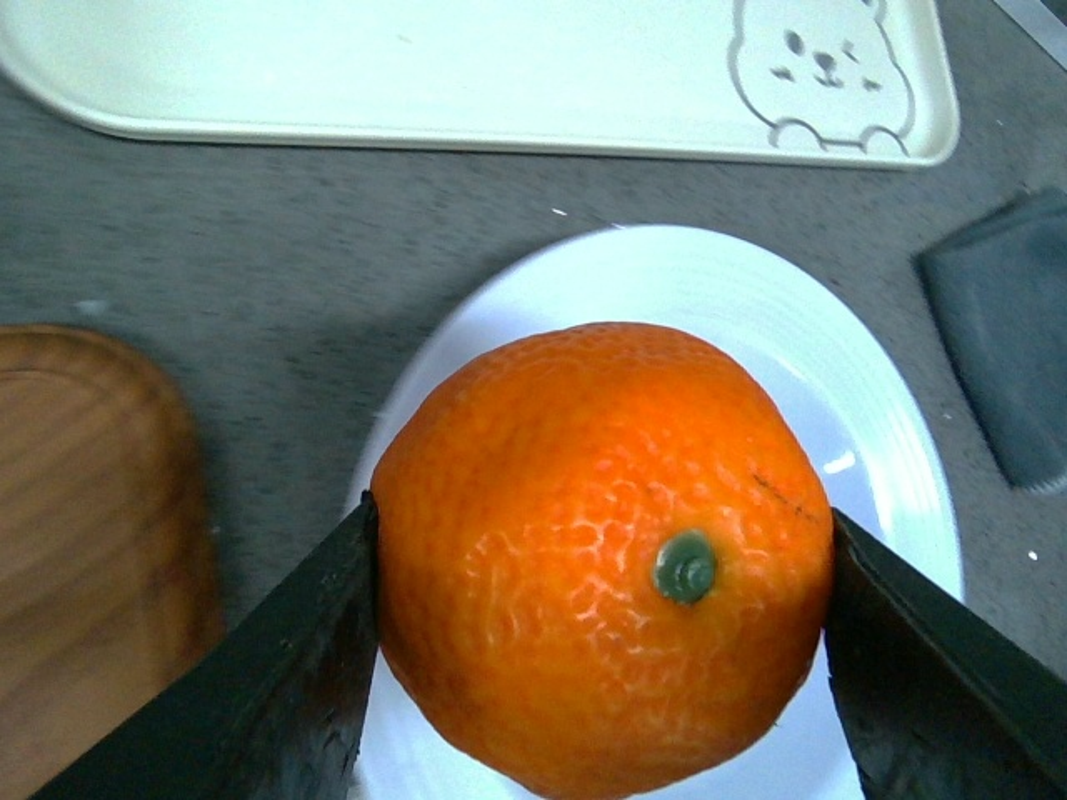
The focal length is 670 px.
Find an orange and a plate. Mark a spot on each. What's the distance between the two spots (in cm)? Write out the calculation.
Orange: pixel (601, 552), depth ≈ 7.6 cm
Plate: pixel (884, 434), depth ≈ 23.7 cm
Offset in the image plane ≈ 11.8 cm
Depth offset = 23.7 - 7.6 = 16.1 cm
Straight-line distance = √(offset in the image plane² + depth offset²) = √(11.8² + 16.1²) = 20.0 cm
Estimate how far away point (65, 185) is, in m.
0.168
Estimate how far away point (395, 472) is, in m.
0.093
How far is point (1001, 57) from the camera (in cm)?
36.4
